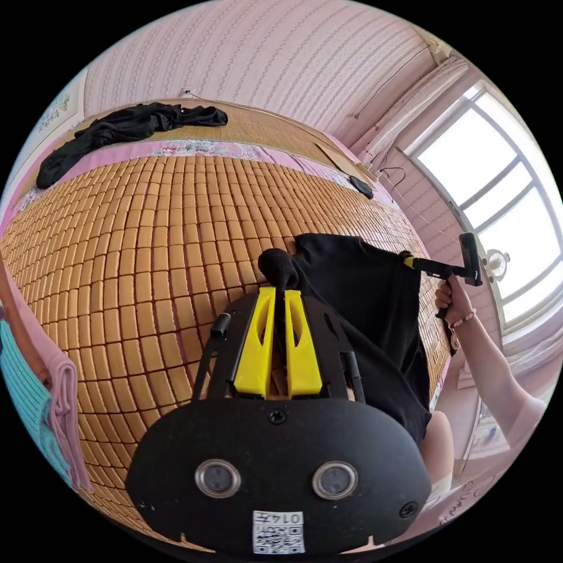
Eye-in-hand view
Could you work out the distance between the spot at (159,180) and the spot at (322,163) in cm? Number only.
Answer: 81.4
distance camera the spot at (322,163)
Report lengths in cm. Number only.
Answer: 75.0
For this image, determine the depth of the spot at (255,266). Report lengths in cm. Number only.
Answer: 30.9
